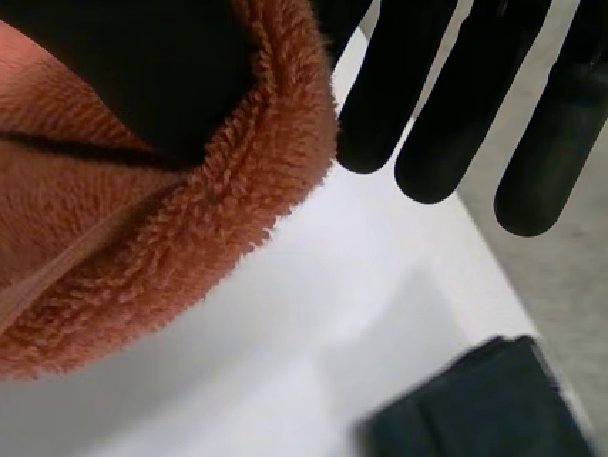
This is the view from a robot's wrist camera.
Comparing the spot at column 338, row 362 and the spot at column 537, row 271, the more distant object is the spot at column 537, row 271.
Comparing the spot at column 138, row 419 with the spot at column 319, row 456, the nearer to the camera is the spot at column 138, row 419.
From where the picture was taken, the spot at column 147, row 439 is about 29.0 centimetres away.
